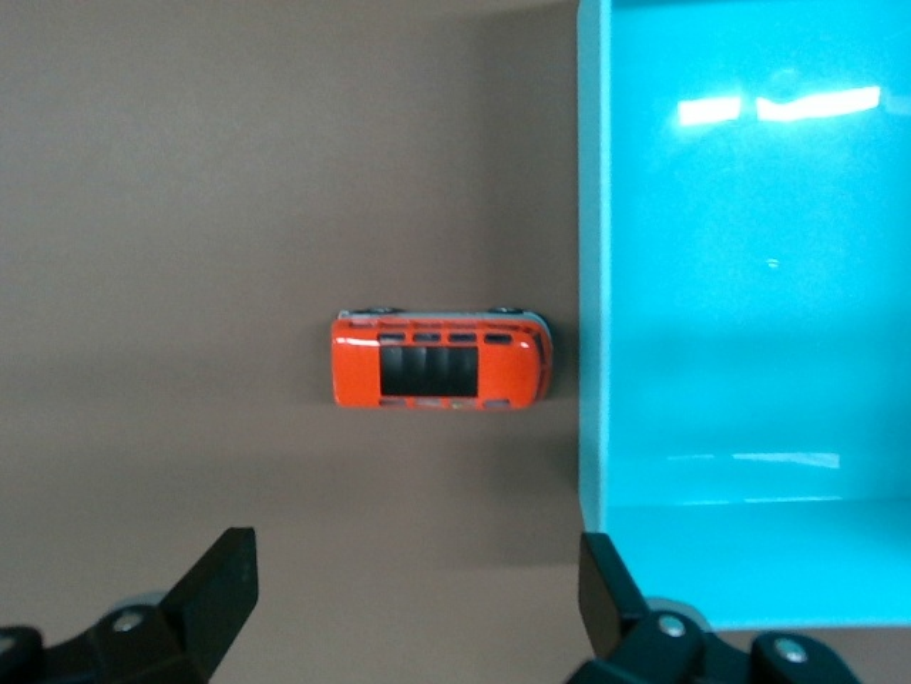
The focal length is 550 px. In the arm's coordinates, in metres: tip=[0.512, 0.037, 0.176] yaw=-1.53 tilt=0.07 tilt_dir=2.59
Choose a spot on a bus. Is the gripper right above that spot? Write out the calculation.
Bus: pixel (441, 362)
Where the gripper would land: (450, 391)
Error right in the picture ~ -0.002 m
Error up in the picture ~ 0.029 m
Picture right, in the arm's axes = (cos(yaw), sin(yaw)) = (cos(-1.53), sin(-1.53)) = (0.041, -0.999)
Picture up, in the arm's axes = (-sin(yaw), cos(yaw)) = (0.999, 0.041)
Move = error right * picture right + error up * picture up = -0.002 * (0.041, -0.999) + 0.029 * (0.999, 0.041) = (0.029, 0.003) m
Goal = tip + move = (0.512, 0.037) + (0.029, 0.003) = (0.541, 0.040) m
Length of the move = sqrt(0.029**2 + 0.003**2) = 0.029 m
Lined up (within 0.02 m)? 0.029 >= 0.02, so no
